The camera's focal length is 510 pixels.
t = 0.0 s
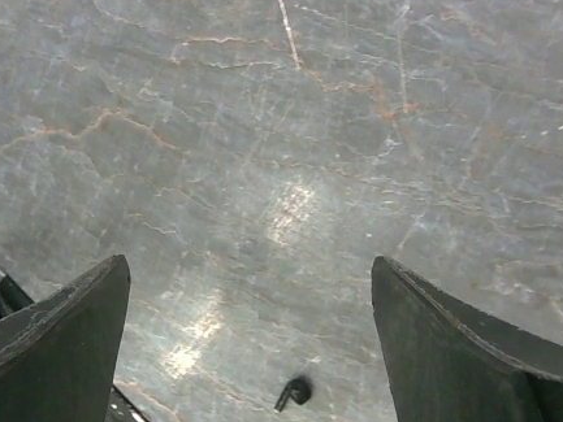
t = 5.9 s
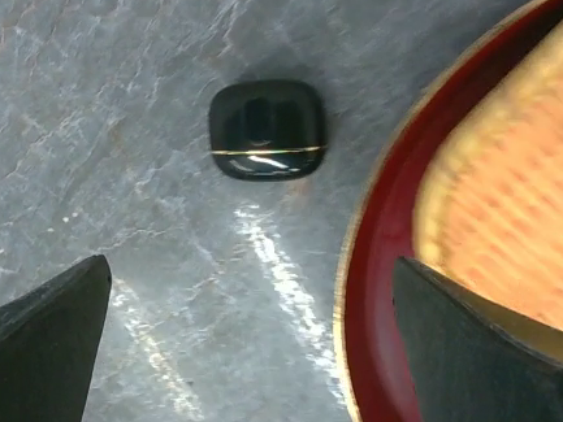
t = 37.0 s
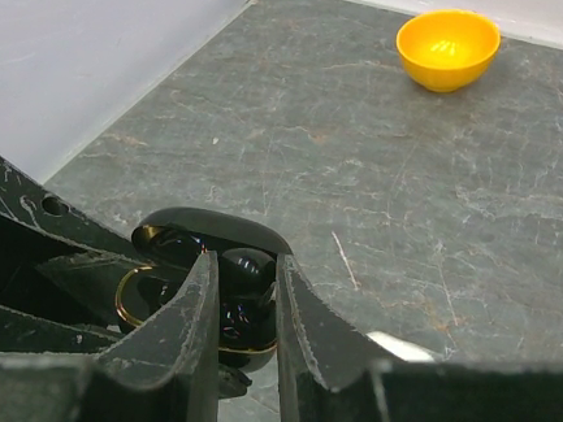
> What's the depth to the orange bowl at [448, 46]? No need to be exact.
62 cm
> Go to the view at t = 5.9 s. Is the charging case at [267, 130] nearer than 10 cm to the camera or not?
no
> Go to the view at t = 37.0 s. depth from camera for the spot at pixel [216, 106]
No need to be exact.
66 cm
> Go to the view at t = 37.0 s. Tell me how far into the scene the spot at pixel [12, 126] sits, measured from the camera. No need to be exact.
64 cm
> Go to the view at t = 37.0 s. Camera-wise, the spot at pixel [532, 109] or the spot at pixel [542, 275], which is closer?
the spot at pixel [542, 275]
